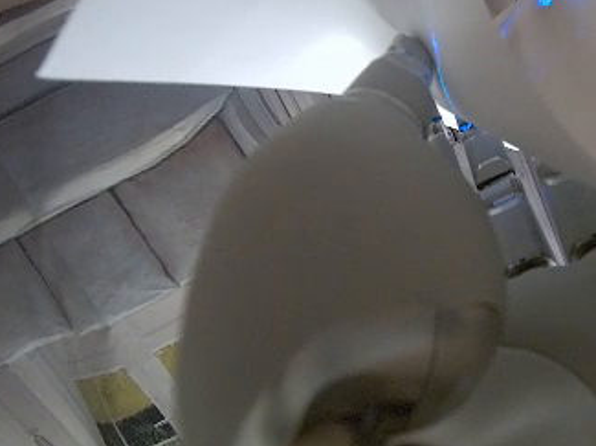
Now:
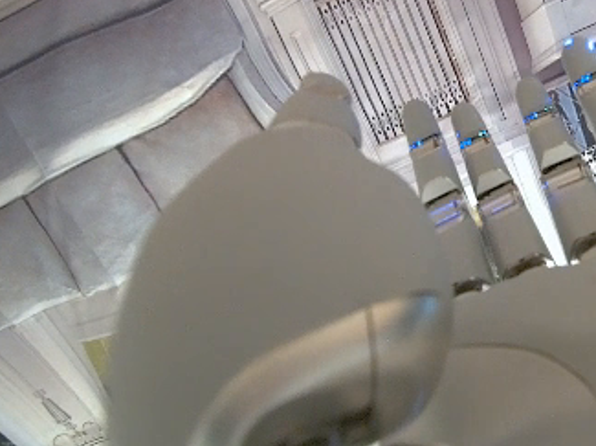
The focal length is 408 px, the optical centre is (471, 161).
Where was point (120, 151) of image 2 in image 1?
[112, 193]
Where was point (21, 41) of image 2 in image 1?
[14, 88]
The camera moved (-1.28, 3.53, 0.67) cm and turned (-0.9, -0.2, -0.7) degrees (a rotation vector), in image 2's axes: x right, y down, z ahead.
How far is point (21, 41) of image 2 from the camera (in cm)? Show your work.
Match in image 1: (14, 88)
Lens distortion: small, but non-square pixels can throw off triangulation
Depth: about 48.2 cm
